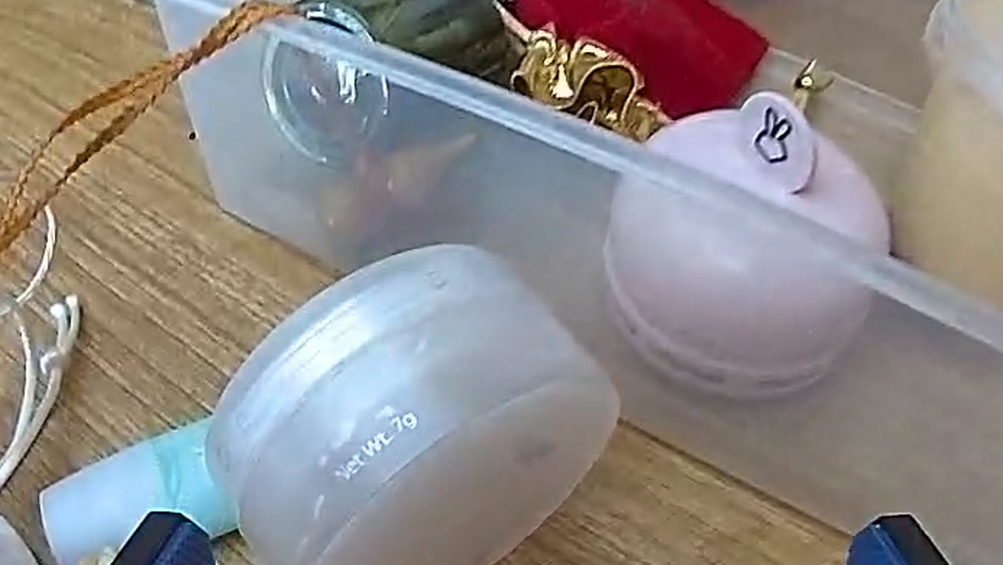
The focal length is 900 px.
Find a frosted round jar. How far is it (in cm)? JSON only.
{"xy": [423, 413], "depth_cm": 11.9}
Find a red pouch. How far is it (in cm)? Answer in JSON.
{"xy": [688, 47], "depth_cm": 24.9}
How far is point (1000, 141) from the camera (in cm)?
16.4
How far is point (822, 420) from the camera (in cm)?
15.4
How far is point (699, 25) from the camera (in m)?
0.262
